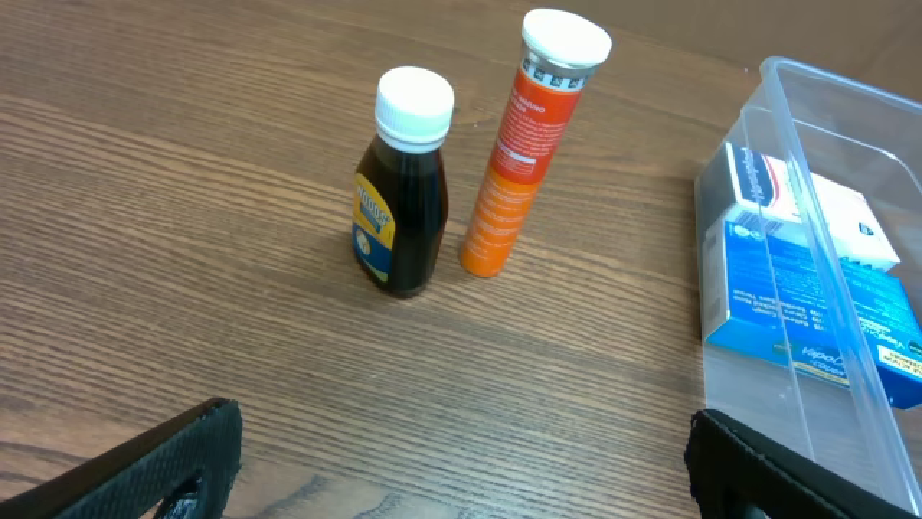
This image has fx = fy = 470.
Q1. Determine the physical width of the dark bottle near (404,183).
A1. 0.042m

